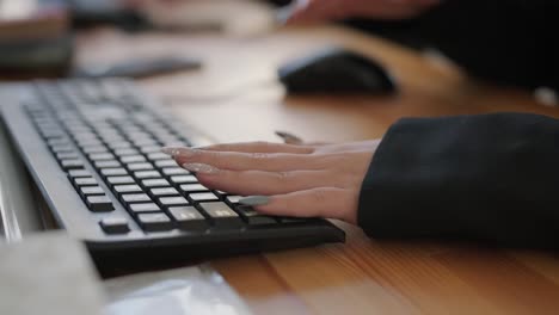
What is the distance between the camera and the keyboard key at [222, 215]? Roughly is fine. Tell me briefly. About 663 mm.
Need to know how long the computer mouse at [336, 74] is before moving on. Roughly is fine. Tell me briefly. around 101 mm
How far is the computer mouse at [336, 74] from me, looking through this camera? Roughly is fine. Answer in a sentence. I'd say 1038 mm.
